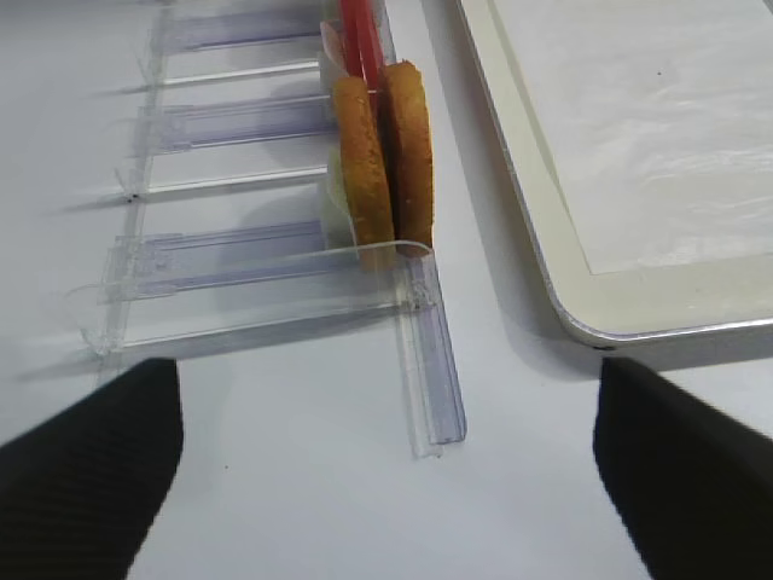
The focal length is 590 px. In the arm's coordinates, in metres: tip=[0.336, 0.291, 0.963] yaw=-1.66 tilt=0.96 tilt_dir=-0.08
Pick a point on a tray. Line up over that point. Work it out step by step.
Tray: at (634, 307)
Where the gripper would land: (395, 535)
Error right in the image ≈ 0.128 m
Error up in the image ≈ 0.107 m
Image right, in the arm's axes = (cos(yaw), sin(yaw)) = (cos(-1.66), sin(-1.66)) = (-0.089, -0.996)
Image up, in the arm's axes = (-sin(yaw), cos(yaw)) = (0.996, -0.089)
Move = error right × image right + error up × image up = 0.128 × (-0.089, -0.996) + 0.107 × (0.996, -0.089) = (0.095, -0.137) m
Goal = tip + move = (0.336, 0.291) + (0.095, -0.137) = (0.431, 0.154) m
Distance to move = √(0.095² + (-0.137)²) = 0.167 m
Lined up before moving (within 0.02 m)? 0.167 ≥ 0.02, so no
